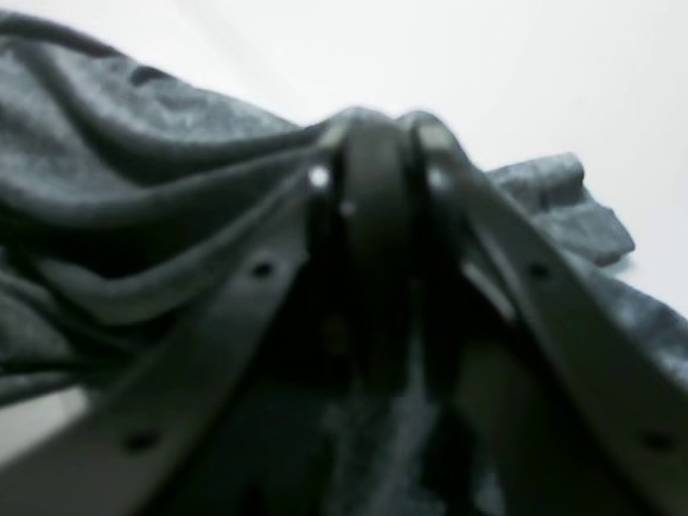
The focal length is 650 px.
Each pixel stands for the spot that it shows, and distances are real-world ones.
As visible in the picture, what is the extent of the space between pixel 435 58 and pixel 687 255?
16.8 cm

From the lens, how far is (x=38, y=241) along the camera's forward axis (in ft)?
0.937

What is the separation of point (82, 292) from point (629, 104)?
11.49 inches

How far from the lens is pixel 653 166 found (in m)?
0.331

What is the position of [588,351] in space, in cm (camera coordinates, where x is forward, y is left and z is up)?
(6.7, -2.6, -1.0)

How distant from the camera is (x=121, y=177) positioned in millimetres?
289

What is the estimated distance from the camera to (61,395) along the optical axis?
0.267 meters

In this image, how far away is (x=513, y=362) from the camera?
0.076m

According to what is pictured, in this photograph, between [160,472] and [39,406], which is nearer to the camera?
[160,472]

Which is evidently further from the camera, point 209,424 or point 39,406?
point 39,406

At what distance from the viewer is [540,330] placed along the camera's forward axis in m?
0.070

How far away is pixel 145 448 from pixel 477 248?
0.156ft

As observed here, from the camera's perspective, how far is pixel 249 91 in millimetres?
336

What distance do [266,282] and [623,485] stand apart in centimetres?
4.7

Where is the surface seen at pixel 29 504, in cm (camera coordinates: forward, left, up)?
(5.3, 2.4, -1.9)

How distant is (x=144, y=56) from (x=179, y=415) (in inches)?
12.37

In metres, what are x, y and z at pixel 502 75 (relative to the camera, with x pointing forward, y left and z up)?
(0.352, -0.089, 0.102)

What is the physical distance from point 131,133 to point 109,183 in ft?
0.077

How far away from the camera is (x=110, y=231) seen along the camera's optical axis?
26.5 centimetres

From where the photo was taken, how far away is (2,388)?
0.266m
